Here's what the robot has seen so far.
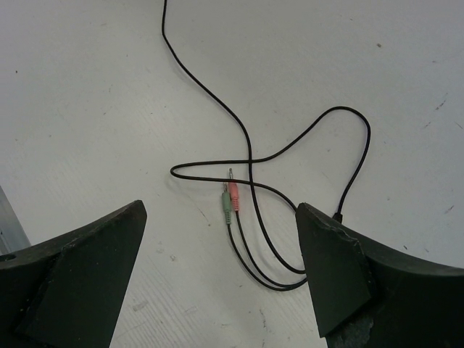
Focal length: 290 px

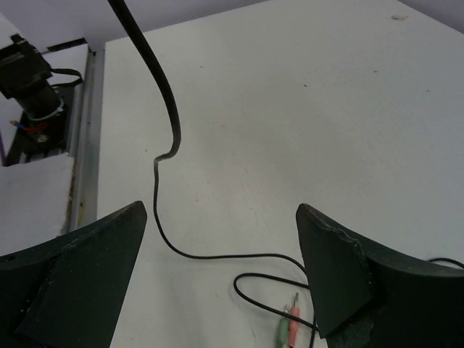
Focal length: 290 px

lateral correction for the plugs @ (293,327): Right.
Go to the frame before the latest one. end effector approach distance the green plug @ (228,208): 8.0cm.
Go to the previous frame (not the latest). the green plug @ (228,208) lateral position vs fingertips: Right: 0.2cm.
